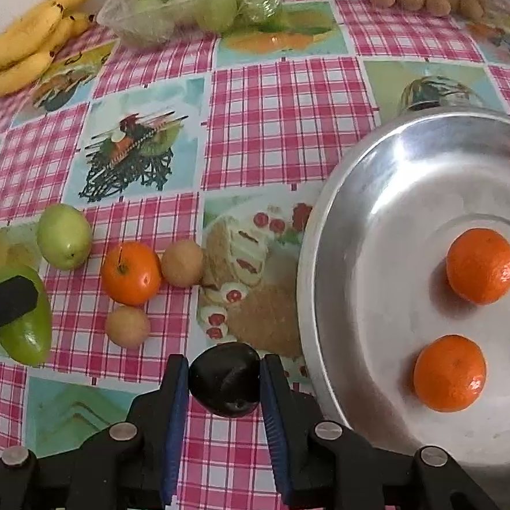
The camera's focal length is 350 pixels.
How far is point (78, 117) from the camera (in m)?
0.302
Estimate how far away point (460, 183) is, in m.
0.182
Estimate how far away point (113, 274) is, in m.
0.197
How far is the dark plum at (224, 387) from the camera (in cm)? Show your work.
Real size ≈ 2.8 cm
Edge pixels: (224, 343), (224, 417)
Size in pixels = 417 - 343 = 74 px
Distance = focal length × real size / size in pixels = 350 × 2.8 / 74 = 13.2 cm
